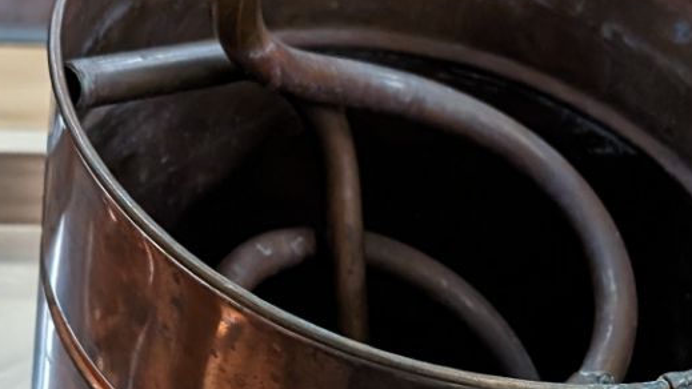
Query: What depth would a depth sensor at the camera report for the copper cooling coil?
Result: 914 mm
